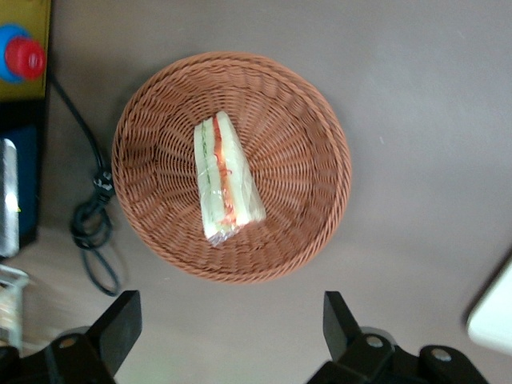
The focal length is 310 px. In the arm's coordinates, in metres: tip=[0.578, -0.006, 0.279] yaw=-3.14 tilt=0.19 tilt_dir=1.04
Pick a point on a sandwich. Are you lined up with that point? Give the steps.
Sandwich: at (225, 180)
Where the gripper would land: (266, 172)
Gap right in the image ≈ -0.040 m
Gap up in the image ≈ 0.011 m (as if seen from straight overhead; perspective puts the point's pixel below the landing spot)
Image right, in the arm's axes = (cos(yaw), sin(yaw)) = (cos(-3.14), sin(-3.14)) = (-1.000, -0.002)
Image up, in the arm's axes = (-sin(yaw), cos(yaw)) = (0.002, -1.000)
Move = gap right × image right + gap up × image up = -0.040 × (-1.000, -0.002) + 0.011 × (0.002, -1.000) = (0.040, -0.011) m
Goal = tip + move = (0.578, -0.006) + (0.040, -0.011) = (0.618, -0.017) m
Distance to move = √(0.040² + (-0.011)²) = 0.041 m
Lined up (within 0.02 m)? 0.041 ≥ 0.02, so no
